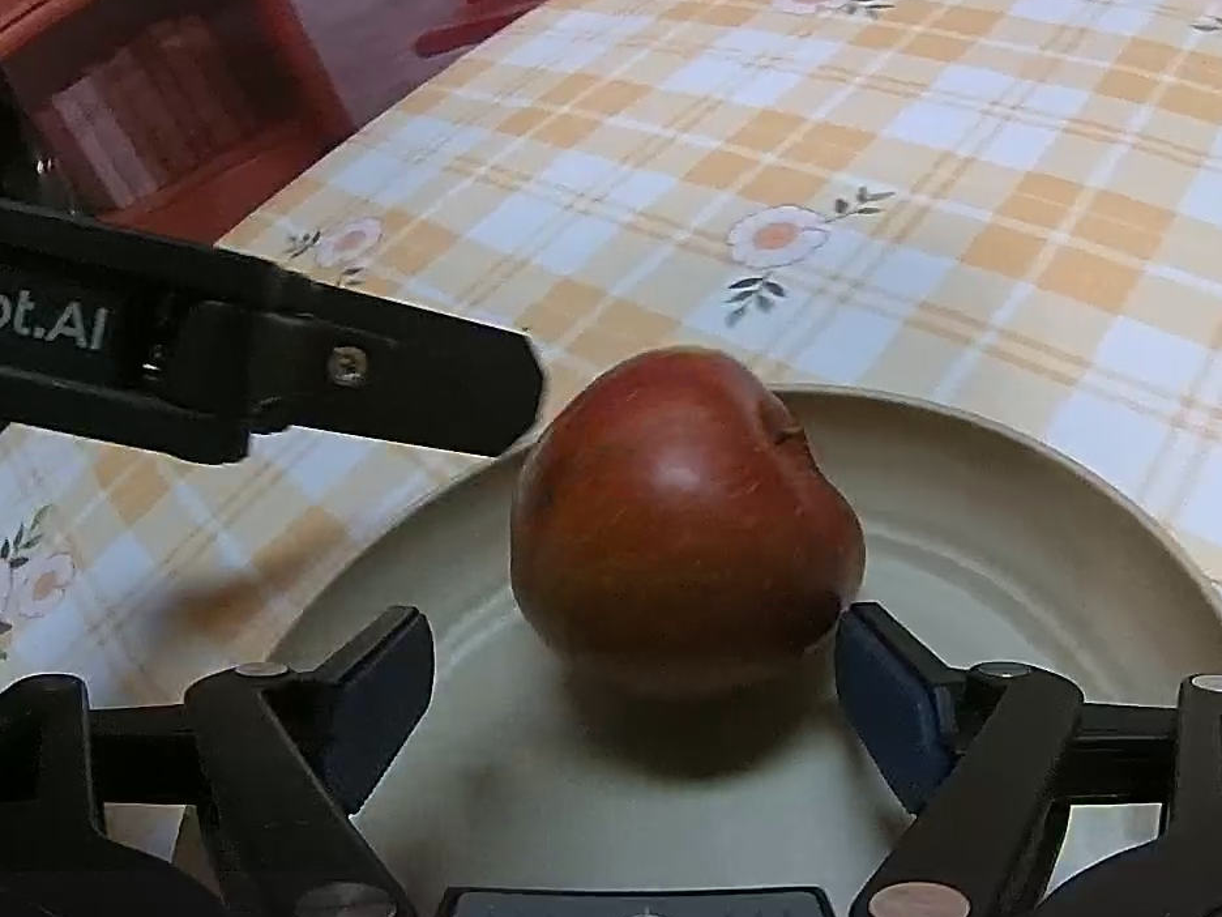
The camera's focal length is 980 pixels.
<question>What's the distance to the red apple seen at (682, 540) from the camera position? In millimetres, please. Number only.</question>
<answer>132</answer>
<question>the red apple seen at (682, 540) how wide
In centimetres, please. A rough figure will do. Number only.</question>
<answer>5</answer>
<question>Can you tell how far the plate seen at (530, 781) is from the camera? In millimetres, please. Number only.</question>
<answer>180</answer>
